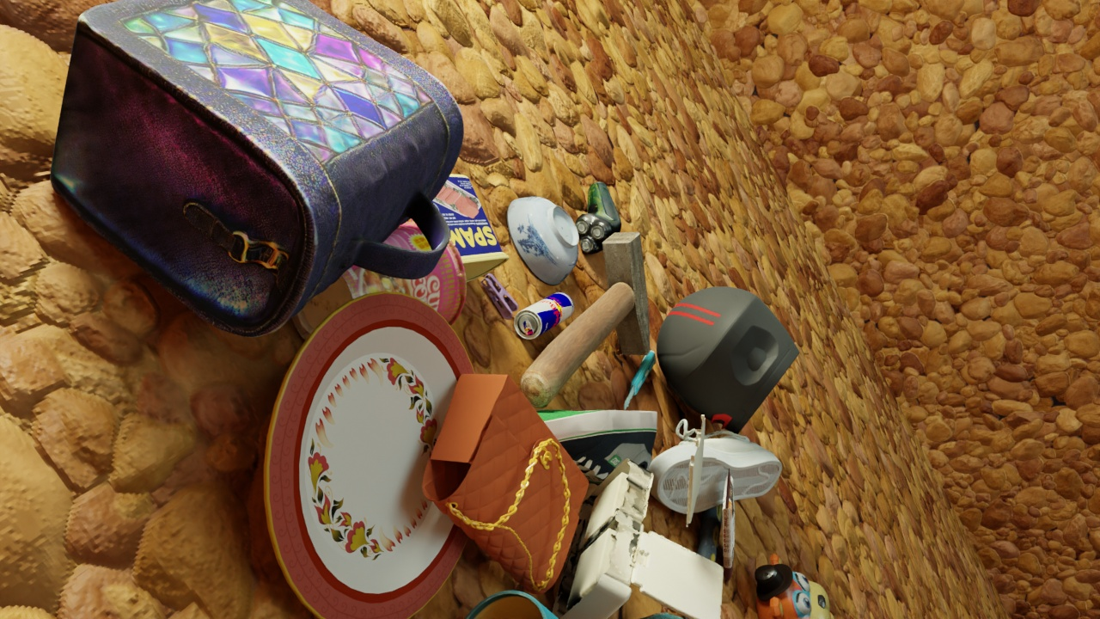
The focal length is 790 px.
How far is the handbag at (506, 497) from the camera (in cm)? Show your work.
Edge pixels: (463, 374), (541, 593)
Real size ≈ 18.5 cm
Size in the image = sqrt((541 - 463)^2 + (593 - 374)^2) = 232 px
Distance = focal length * real size / size in the image = 790 * 18.5 / 232 = 63.0 cm
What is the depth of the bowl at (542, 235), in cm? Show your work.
Edge pixels: (542, 197), (543, 282)
Real size ≈ 10.1 cm
Size in the image = sqrt((543 - 542)^2 + (282 - 197)^2) = 85 px
Distance = focal length * real size / size in the image = 790 * 10.1 / 85 = 93.9 cm
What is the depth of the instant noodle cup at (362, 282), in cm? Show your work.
Edge pixels: (293, 318), (464, 300)
Real size ≈ 13.1 cm
Size in the image = sqrt((464 - 293)^2 + (318 - 300)^2) = 172 px
Distance = focal length * real size / size in the image = 790 * 13.1 / 172 = 60.2 cm
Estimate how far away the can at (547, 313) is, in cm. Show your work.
Edge pixels: (515, 331), (572, 301)
Real size ≈ 7.1 cm
Size in the image = sqrt((572 - 515)^2 + (331 - 301)^2) = 64 px
Distance = focal length * real size / size in the image = 790 * 7.1 / 64 = 87.6 cm
